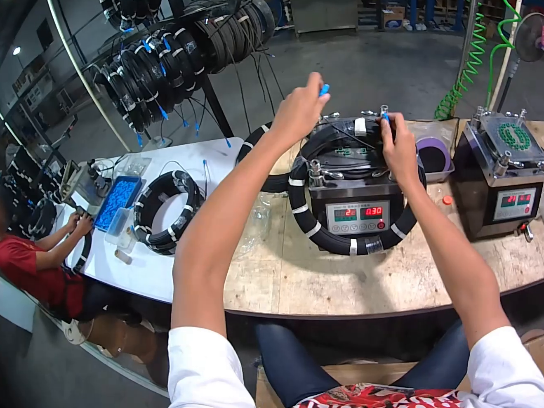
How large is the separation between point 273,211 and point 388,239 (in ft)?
1.297

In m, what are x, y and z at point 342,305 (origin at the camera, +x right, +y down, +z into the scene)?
(0.173, 0.273, 0.613)

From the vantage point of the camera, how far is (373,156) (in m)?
0.507

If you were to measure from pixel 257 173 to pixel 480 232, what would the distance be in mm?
658

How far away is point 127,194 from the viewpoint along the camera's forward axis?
1.165m

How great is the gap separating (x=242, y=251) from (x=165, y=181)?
0.443 metres

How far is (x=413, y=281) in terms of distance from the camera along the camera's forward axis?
0.583 meters

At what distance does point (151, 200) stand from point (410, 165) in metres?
0.964

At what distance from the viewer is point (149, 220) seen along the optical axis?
98.8 centimetres

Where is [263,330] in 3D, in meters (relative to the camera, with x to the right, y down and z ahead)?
(-0.043, 0.392, 0.721)

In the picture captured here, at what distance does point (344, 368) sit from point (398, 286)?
314 mm

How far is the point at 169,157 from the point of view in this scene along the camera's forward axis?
1.233 metres

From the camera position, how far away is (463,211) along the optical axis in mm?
624

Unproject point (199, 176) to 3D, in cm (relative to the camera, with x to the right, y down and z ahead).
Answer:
(-30.8, -10.8, 104.2)

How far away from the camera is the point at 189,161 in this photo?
1.139 m

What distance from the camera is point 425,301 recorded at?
542 millimetres

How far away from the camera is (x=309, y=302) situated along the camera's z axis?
2.104 feet

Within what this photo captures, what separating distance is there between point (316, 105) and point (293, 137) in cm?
8.6
